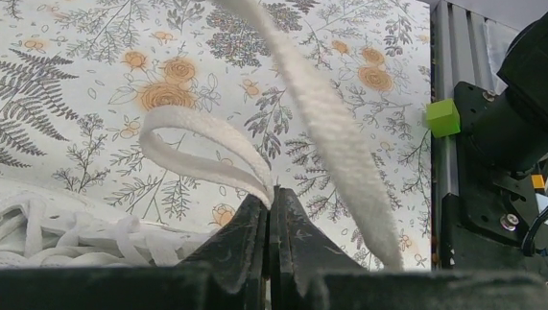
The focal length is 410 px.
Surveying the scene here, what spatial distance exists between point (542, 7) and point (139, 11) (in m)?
0.561

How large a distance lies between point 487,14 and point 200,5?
440mm

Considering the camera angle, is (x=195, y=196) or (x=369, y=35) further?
(x=369, y=35)

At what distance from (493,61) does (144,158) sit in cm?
45.6

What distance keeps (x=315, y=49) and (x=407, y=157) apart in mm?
158

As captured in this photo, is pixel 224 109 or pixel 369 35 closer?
pixel 224 109

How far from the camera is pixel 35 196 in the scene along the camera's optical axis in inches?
7.38

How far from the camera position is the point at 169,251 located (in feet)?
0.496

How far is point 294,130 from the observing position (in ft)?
1.172

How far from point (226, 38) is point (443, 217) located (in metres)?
0.264

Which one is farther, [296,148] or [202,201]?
[296,148]

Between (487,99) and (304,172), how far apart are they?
24.7 centimetres

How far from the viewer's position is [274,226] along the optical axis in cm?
10.3

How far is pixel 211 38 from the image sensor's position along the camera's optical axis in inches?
16.15

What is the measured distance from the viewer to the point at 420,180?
14.00 inches

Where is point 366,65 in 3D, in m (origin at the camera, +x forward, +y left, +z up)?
(0.448, -0.101, 0.098)

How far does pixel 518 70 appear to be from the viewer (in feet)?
1.013

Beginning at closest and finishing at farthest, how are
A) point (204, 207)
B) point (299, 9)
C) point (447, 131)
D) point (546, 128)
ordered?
point (204, 207) → point (546, 128) → point (447, 131) → point (299, 9)

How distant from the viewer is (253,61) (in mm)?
403

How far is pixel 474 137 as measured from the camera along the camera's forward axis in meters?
0.375

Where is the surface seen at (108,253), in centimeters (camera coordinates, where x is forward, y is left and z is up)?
(15.8, 6.3, -3.8)

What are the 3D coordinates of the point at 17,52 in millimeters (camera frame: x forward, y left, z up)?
(334, 208, 84)

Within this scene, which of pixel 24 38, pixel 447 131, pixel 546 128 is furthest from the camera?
pixel 447 131
